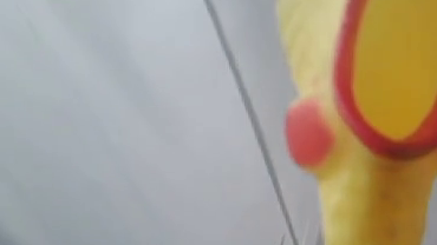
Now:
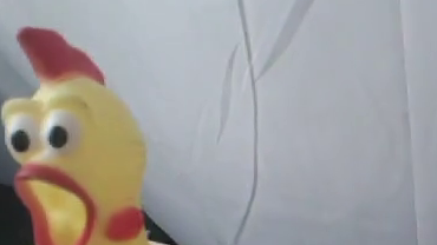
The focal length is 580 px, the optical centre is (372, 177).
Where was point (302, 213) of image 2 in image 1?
out of view
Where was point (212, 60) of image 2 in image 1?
out of view
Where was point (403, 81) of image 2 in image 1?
out of view
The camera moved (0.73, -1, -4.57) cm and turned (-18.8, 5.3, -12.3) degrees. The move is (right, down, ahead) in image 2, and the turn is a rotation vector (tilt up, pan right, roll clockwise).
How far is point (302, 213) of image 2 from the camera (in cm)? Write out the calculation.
In image 1: out of view, so can't triangulate
Depth by eye ≈ 63.7 cm
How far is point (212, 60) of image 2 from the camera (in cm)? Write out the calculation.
In image 1: out of view, so can't triangulate
Depth by eye ≈ 53.4 cm
